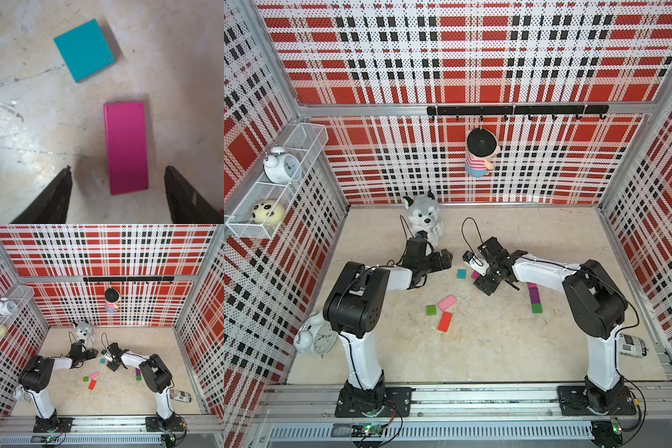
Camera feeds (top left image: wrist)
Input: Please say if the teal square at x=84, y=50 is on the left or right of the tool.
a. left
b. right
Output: a
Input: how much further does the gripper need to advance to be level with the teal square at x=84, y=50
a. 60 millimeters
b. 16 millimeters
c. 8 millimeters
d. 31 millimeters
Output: d
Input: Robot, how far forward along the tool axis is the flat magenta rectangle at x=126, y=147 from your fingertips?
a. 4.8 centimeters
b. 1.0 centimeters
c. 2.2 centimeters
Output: b
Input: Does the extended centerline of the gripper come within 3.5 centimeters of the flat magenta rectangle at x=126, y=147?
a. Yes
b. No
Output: a
